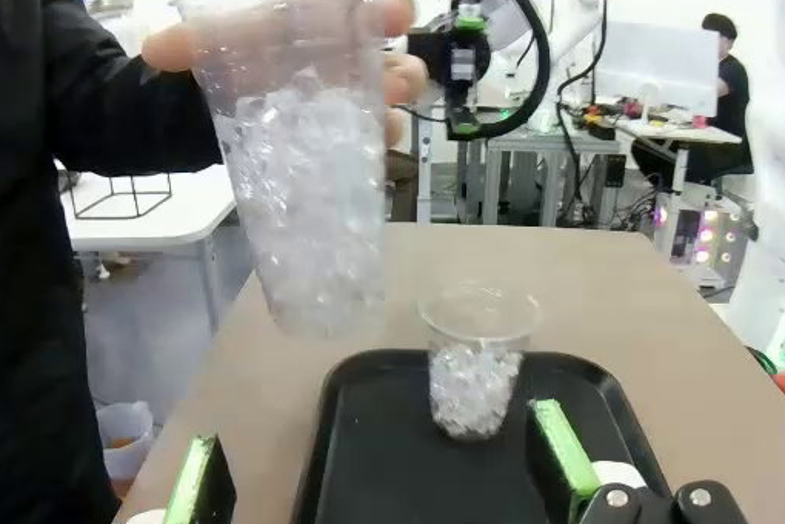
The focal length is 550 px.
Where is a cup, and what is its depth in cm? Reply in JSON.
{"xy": [485, 350], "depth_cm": 37.2}
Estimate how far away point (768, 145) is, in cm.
62.9
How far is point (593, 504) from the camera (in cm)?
9.7
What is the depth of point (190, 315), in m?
2.480
